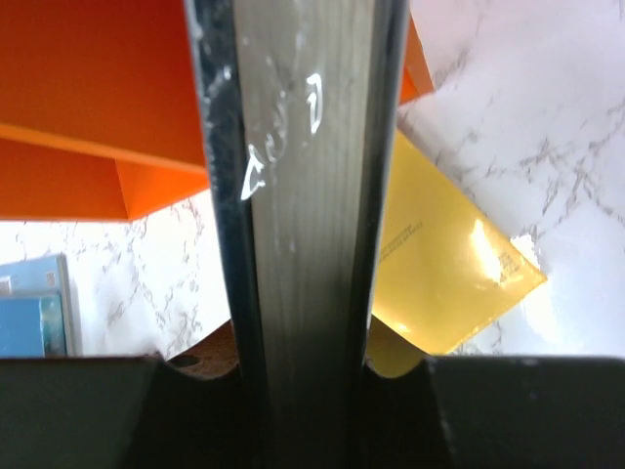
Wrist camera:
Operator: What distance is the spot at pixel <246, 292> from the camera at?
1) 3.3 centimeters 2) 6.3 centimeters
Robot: 2) 6.3 centimeters
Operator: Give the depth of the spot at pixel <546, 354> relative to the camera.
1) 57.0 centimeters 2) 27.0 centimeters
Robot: 2) 27.0 centimeters
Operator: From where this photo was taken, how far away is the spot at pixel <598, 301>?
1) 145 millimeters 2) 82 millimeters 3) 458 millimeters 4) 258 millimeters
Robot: 4) 258 millimeters
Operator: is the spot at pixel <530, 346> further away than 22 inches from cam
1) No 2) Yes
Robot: 1) No
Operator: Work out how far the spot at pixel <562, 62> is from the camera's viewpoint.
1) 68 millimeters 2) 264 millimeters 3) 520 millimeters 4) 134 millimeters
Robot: 2) 264 millimeters
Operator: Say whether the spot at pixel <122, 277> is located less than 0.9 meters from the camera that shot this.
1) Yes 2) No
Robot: 1) Yes
